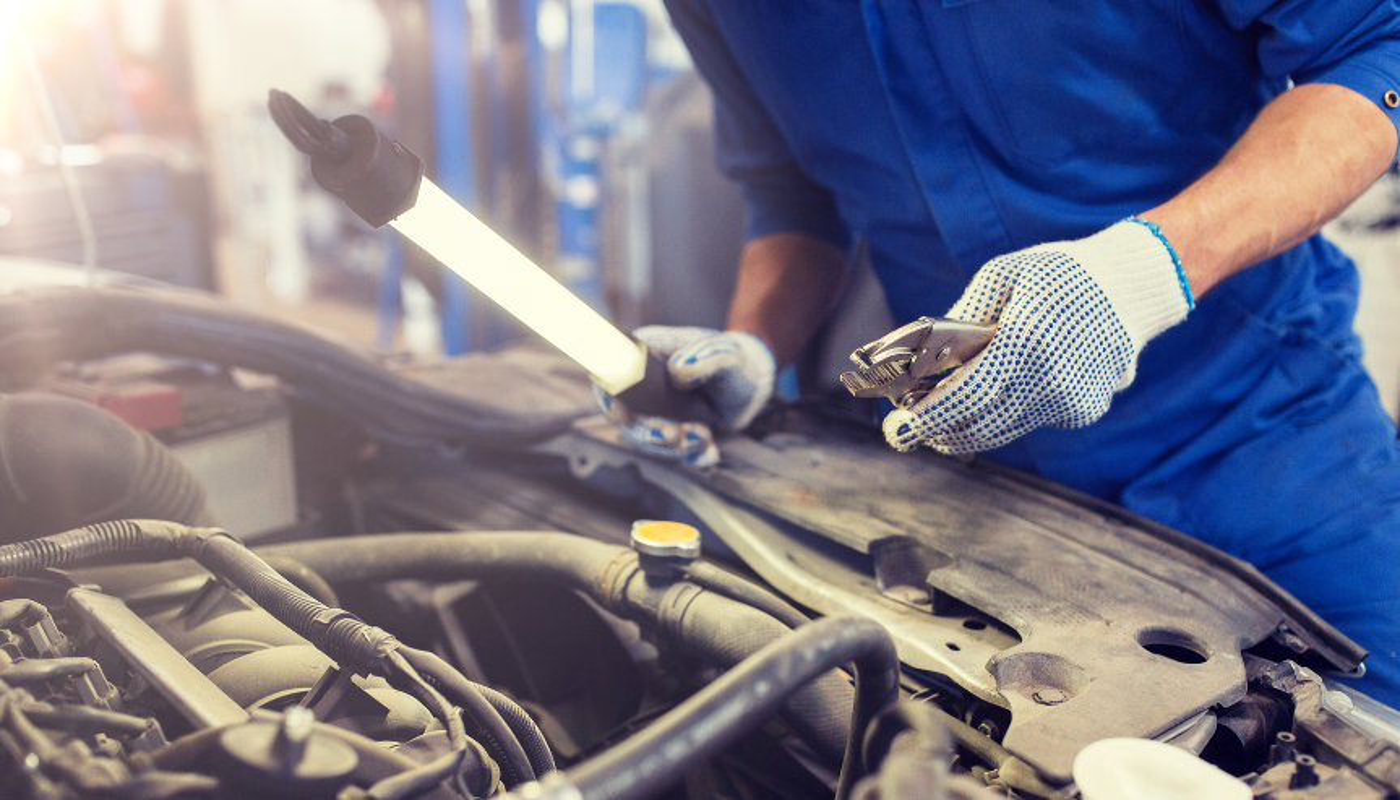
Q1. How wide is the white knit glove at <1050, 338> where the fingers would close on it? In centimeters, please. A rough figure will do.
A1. 11 centimeters wide.

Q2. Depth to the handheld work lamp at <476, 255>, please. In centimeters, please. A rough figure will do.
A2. The camera is 61 centimeters from the handheld work lamp at <476, 255>.

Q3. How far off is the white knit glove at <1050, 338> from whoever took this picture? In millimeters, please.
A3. 613 millimeters.

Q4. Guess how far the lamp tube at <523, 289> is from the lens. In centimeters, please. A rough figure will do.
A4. I'd estimate 63 centimeters.

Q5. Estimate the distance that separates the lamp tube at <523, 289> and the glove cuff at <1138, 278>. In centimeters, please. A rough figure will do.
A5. 37 centimeters or so.

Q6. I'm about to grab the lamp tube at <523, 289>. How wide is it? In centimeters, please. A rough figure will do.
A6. My estimate is 3 centimeters.

